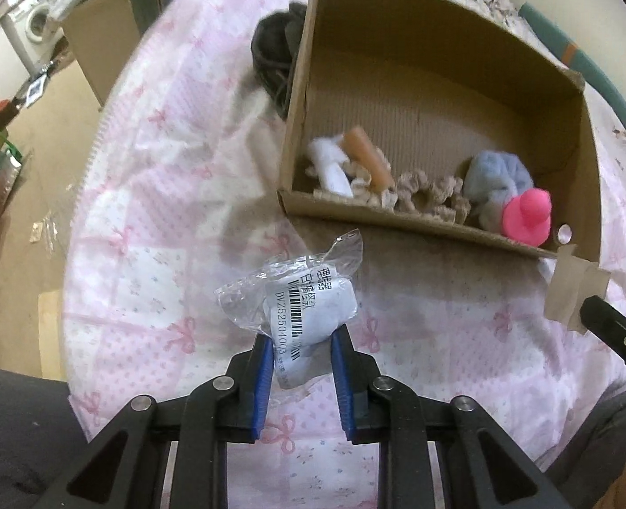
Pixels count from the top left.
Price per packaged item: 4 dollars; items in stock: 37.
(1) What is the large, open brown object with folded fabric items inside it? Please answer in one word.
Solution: Box
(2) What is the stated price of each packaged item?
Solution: 4 dollars
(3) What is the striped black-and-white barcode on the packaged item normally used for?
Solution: Scanning to identify a product
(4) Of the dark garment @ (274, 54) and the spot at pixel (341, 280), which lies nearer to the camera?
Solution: The spot at pixel (341, 280)
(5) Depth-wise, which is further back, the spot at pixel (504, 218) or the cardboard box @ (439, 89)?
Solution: The cardboard box @ (439, 89)
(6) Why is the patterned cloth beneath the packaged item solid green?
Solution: The cloth is not solid green; it is pink and white with a pattern of bows and flowers.
